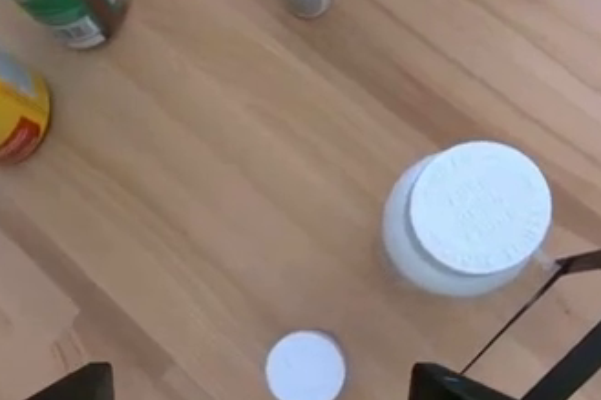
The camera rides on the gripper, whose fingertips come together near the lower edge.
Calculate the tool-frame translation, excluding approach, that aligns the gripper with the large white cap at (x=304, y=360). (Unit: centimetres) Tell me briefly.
Go 3.3 centimetres to the right and 8.0 centimetres down.

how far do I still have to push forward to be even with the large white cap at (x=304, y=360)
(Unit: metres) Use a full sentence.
Along where the gripper points, the separation between its tips and the large white cap at (x=304, y=360) is 0.161 metres.

